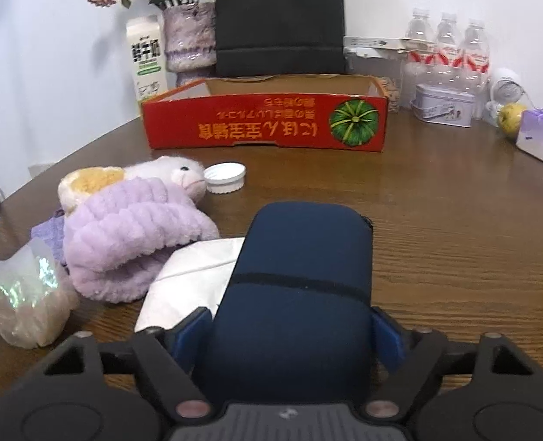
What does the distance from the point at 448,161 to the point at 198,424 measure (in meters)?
0.406

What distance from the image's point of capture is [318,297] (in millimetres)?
126

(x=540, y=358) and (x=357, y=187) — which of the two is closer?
(x=540, y=358)

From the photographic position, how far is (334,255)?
0.145m

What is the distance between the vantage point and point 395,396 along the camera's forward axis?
0.057 meters

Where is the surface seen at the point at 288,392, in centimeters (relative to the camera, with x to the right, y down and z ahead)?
(0.5, 5.9, 10.0)

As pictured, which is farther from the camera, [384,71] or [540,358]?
[384,71]

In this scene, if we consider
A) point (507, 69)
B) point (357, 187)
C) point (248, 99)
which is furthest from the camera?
point (507, 69)

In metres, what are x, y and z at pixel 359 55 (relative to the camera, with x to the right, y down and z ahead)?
(0.156, -0.303, 0.517)

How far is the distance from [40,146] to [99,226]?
3.922 feet

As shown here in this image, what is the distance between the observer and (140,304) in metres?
0.182

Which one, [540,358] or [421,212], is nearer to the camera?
[540,358]

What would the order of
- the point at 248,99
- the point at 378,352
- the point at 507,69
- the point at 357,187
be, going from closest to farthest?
the point at 378,352 → the point at 357,187 → the point at 248,99 → the point at 507,69

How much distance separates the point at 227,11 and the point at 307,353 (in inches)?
25.10

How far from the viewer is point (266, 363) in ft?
0.349

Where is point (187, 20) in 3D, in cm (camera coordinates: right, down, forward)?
(-17.4, -40.6, 54.8)

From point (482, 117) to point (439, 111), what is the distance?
16.9cm

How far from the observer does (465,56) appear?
50.7 centimetres

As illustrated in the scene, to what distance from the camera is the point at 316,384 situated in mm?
101

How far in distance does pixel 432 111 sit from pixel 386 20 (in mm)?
241

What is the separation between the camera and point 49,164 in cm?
102.2

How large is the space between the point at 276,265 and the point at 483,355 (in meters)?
0.094

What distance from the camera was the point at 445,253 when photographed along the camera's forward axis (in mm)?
209
